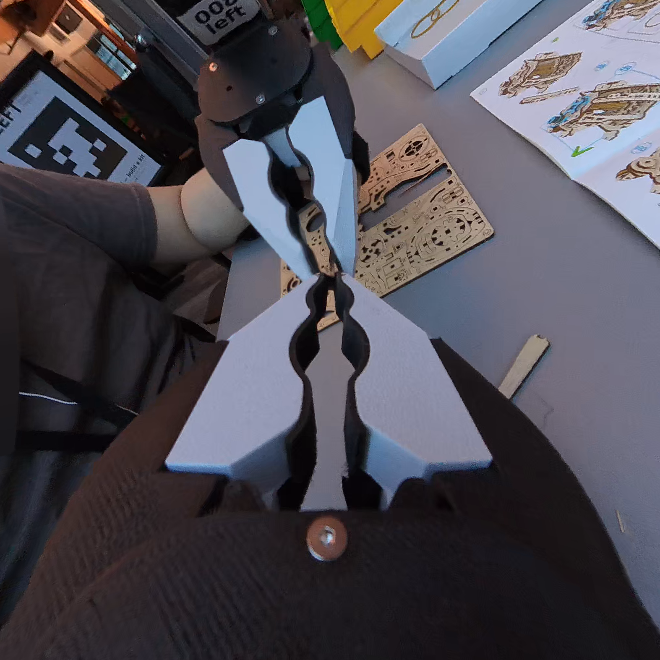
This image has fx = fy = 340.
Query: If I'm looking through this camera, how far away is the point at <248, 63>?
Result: 18.1 cm
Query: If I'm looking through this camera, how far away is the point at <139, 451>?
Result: 6.9 cm
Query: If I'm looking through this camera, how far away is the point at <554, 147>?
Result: 19.6 cm
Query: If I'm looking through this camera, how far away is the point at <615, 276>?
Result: 15.4 cm
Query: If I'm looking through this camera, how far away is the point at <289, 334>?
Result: 9.8 cm
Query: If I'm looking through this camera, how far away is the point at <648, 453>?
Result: 12.6 cm
